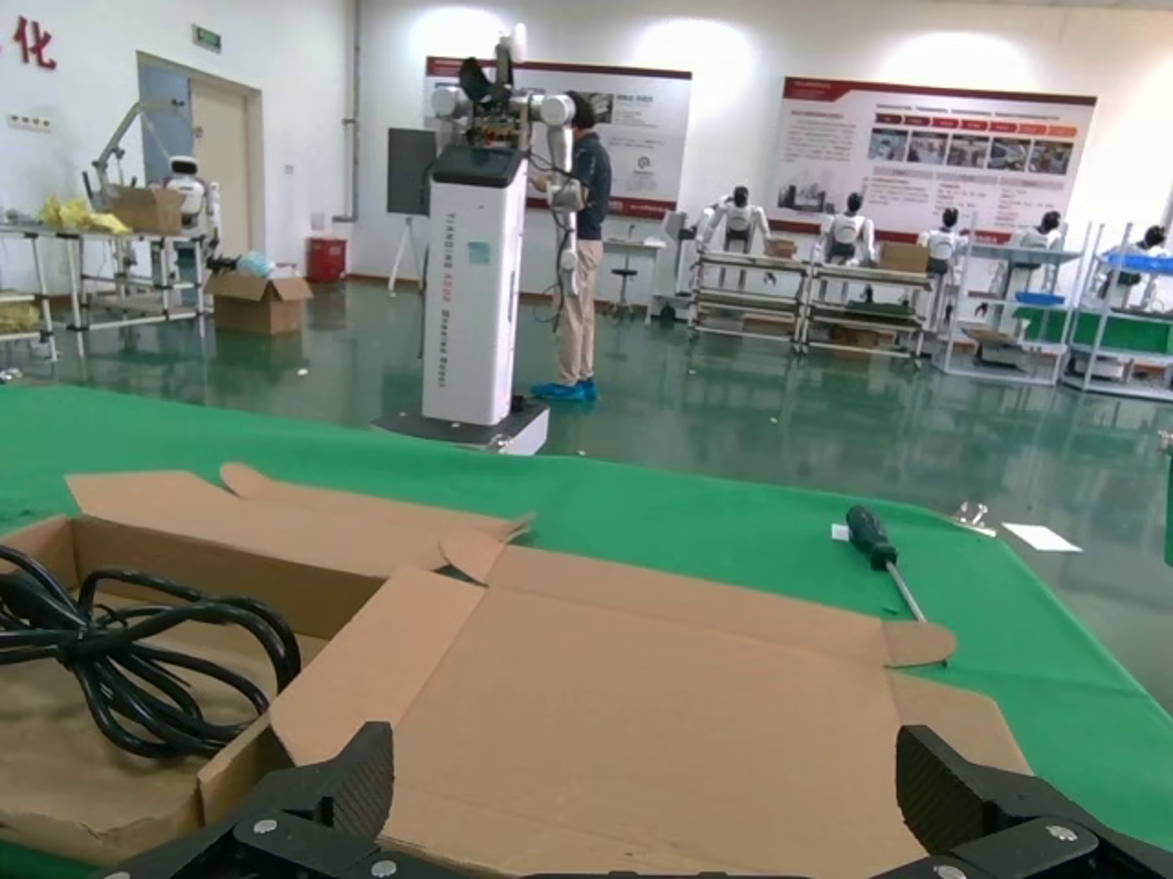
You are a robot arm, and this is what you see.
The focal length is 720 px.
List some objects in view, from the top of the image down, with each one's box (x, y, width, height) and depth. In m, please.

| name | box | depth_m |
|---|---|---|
| green exit sign | [192, 26, 30, 27] | 5.075 |
| white robot | [389, 26, 196, 428] | 2.555 |
| white robot | [159, 156, 63, 100] | 4.738 |
| brown cardboard box | [112, 185, 71, 51] | 4.319 |
| white robot | [696, 185, 74, 104] | 5.629 |
| metal rack | [1061, 223, 112, 178] | 4.746 |
| metal rack | [935, 225, 156, 161] | 5.357 |
| metal rack | [0, 227, 59, 134] | 3.709 |
| red box | [306, 238, 40, 46] | 6.262 |
| brown cardboard box | [764, 238, 33, 20] | 5.677 |
| brown cardboard box | [880, 242, 49, 33] | 5.488 |
| metal rack | [689, 251, 121, 91] | 5.915 |
| metal rack | [799, 264, 138, 102] | 5.442 |
| brown cardboard box | [207, 273, 105, 62] | 4.988 |
| open cardboard box | [68, 465, 957, 412] | 0.334 |
| black screwdriver | [847, 505, 79, 118] | 0.659 |
| white paper | [1004, 524, 77, 29] | 2.736 |
| black coiled cable | [0, 546, 301, 212] | 0.344 |

